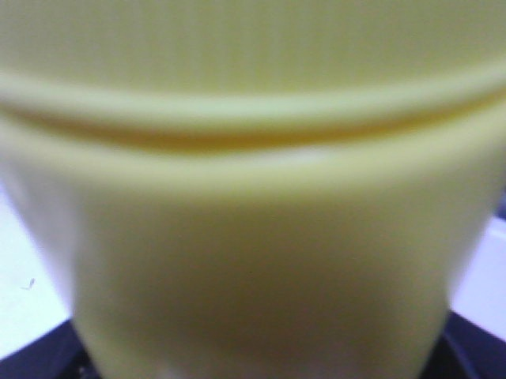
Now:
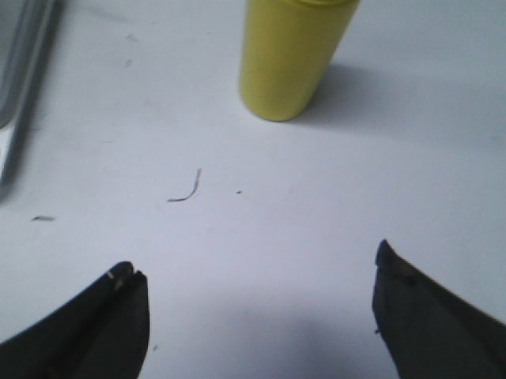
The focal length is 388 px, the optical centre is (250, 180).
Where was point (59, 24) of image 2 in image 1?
out of view
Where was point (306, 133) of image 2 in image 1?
out of view
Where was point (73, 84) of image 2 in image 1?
out of view
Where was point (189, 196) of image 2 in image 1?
out of view
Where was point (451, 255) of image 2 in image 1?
out of view
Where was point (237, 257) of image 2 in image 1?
out of view
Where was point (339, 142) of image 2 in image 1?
out of view
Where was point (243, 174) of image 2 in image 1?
out of view
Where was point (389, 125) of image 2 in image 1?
out of view
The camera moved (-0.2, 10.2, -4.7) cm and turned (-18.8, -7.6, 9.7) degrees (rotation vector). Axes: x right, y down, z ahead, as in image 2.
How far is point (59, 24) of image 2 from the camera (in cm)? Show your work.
Match in image 1: out of view, so can't triangulate
Depth ≈ 33.2 cm
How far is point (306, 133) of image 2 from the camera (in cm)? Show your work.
Match in image 1: out of view, so can't triangulate
Depth ≈ 33.1 cm
